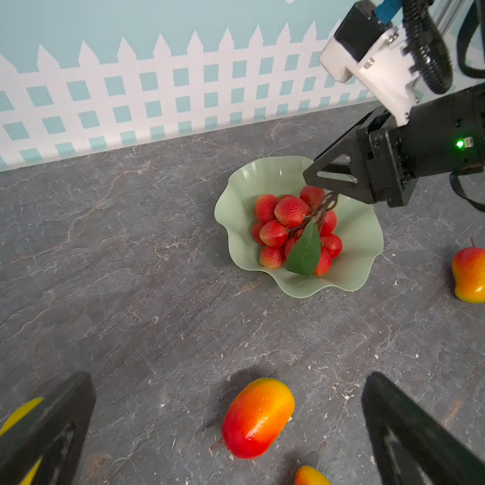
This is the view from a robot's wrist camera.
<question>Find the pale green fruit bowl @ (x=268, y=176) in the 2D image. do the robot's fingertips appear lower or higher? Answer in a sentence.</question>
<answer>In the 2D image, the robot's fingertips appear lower than the pale green fruit bowl @ (x=268, y=176).</answer>
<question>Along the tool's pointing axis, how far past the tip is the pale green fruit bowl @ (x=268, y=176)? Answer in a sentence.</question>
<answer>Along the gripper's pointing direction, the pale green fruit bowl @ (x=268, y=176) lies ahead of the fingertips by 0.371 meters.</answer>
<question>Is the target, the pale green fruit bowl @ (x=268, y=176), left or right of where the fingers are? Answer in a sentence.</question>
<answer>Relative to the end effector, the pale green fruit bowl @ (x=268, y=176) falls on the right.</answer>
